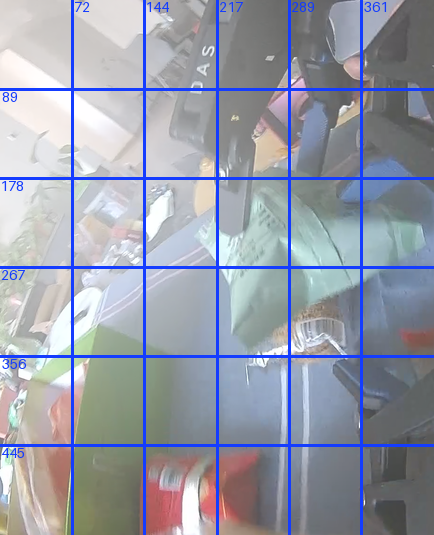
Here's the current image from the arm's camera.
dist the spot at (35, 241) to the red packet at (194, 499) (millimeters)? 2586 mm
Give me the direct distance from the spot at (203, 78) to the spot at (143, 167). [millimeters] 3039 mm
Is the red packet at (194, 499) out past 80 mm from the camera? yes
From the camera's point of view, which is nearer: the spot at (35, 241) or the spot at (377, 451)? the spot at (377, 451)
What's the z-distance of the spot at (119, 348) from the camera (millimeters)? 234 mm
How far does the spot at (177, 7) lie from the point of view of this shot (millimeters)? 3985 mm
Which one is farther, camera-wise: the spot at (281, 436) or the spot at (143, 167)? the spot at (143, 167)
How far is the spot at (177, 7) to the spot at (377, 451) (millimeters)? 5422 mm
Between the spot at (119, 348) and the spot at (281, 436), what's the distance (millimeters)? 127 mm
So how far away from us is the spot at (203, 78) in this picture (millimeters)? 112 mm
